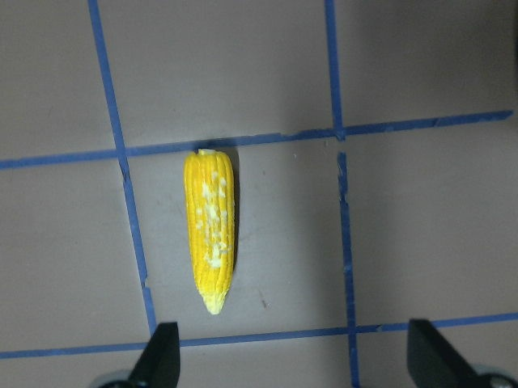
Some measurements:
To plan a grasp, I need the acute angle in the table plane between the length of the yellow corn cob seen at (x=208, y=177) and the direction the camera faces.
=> About 5 deg
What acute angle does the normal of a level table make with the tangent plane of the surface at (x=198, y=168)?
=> About 71 deg
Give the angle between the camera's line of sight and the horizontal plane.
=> About 77 deg
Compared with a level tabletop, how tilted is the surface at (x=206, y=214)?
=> About 2 deg
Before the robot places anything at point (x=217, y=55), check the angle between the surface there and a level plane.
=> About 0 deg
